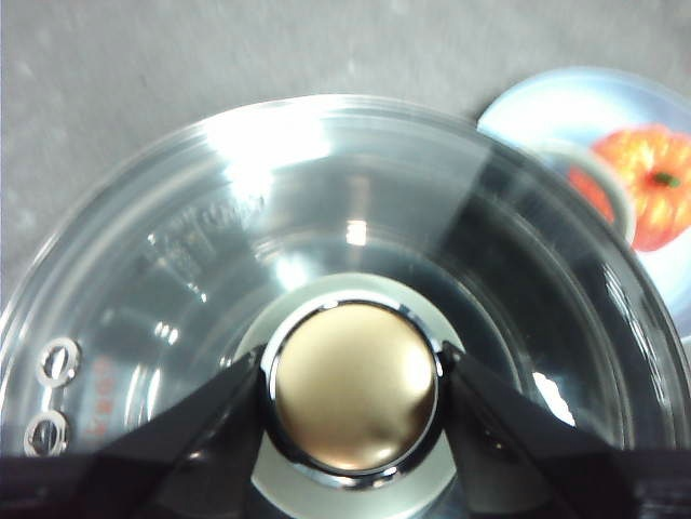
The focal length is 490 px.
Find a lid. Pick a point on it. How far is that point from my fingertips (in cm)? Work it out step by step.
Where the fingertips would meet: pixel (353, 359), depth ≈ 13.3 cm
Lid: pixel (274, 205), depth ≈ 22.6 cm
Ahead = object depth − fingertip depth = 22.6 − 13.3 = 9.3 cm
Right of the fingertips ≈ -3.6 cm
Down from the fingertips ≈ -5.2 cm
Straight-line distance = √(ahead² + right² + down²) = √(9.3² + (-3.6)² + (-5.2)²) = 11.2 cm
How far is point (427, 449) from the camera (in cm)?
10.8
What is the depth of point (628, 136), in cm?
30.9
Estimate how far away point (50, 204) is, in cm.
34.1
